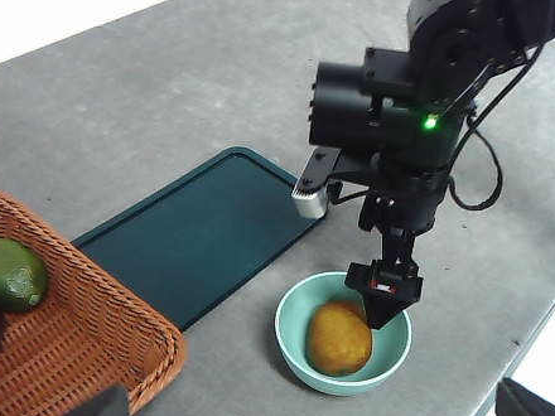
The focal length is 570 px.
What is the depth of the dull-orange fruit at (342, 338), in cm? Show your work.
Physical size ≈ 5.8 cm
Edge pixels: (307, 338), (371, 338)
Size in the image = 371 − 307 = 64 px
Distance from the camera = focal length × physical size / size in the image = 570 × 5.8 / 64 = 51.7 cm
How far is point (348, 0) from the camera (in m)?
1.028
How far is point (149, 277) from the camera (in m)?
0.582
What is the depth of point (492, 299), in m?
0.605
